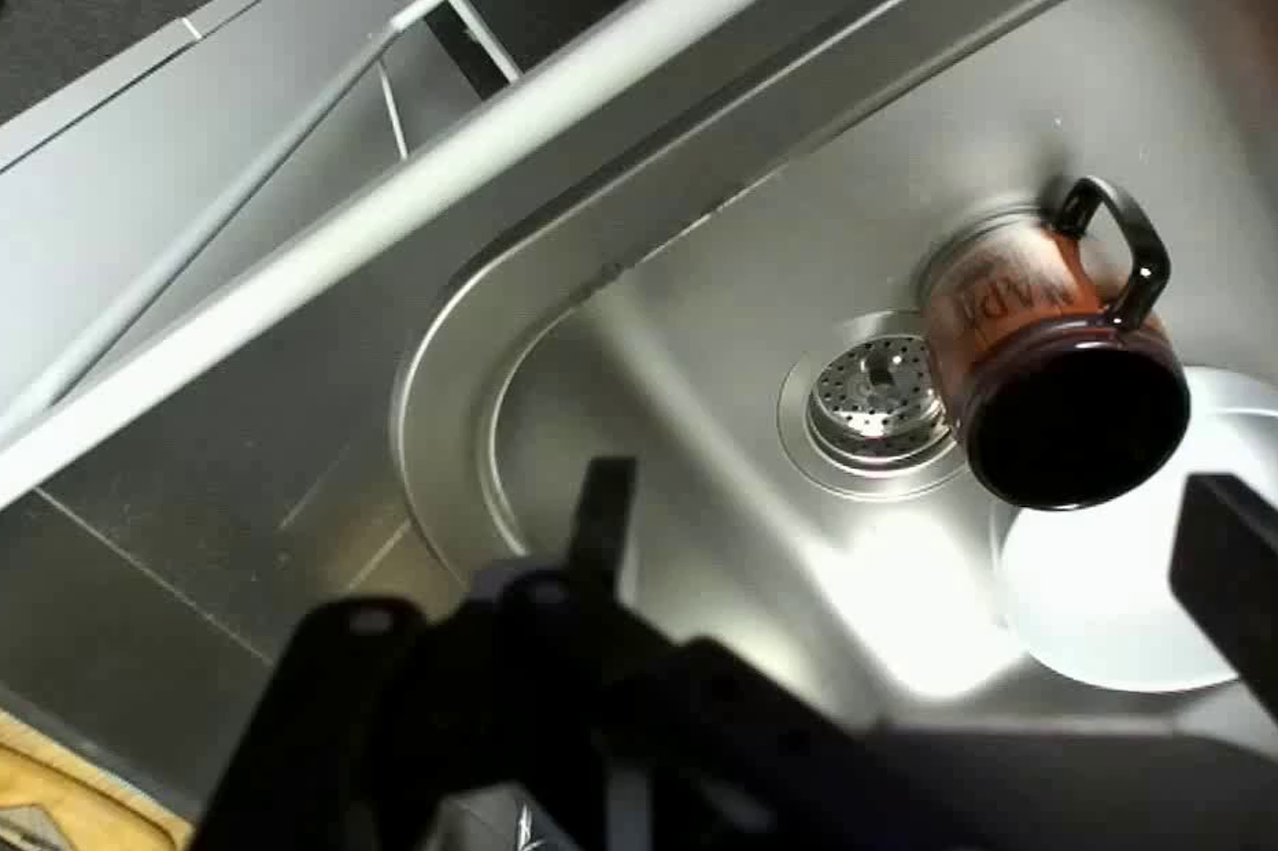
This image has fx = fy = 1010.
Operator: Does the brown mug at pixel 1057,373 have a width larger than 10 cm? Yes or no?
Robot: No
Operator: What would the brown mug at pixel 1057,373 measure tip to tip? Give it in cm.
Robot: 13.0 cm
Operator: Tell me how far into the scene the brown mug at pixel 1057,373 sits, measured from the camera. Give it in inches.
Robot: 15.3 in
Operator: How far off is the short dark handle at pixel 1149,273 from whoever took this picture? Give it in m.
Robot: 0.377 m
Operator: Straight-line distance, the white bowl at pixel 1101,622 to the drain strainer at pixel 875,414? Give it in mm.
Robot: 173 mm
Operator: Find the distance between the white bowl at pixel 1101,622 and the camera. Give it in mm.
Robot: 534 mm
